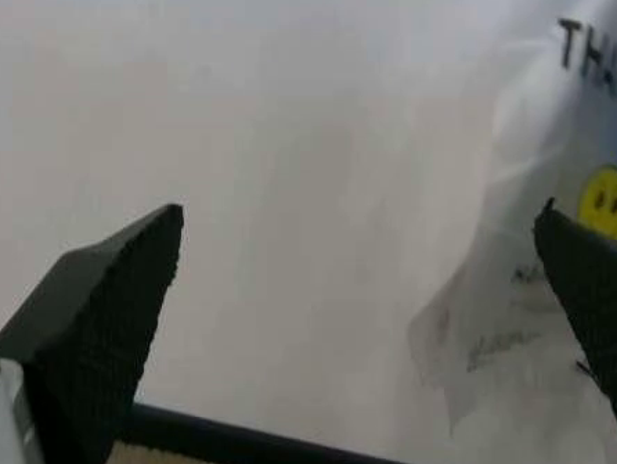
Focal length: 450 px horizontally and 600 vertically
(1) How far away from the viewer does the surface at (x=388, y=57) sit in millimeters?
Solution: approximately 429 mm
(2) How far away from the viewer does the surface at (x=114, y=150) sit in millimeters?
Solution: approximately 483 mm
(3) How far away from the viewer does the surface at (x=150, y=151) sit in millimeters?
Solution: approximately 480 mm
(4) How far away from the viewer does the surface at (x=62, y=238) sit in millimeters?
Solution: approximately 522 mm
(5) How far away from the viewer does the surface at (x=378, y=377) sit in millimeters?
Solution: approximately 543 mm
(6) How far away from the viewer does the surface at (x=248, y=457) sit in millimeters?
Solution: approximately 594 mm
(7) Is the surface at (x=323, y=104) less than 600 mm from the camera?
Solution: yes
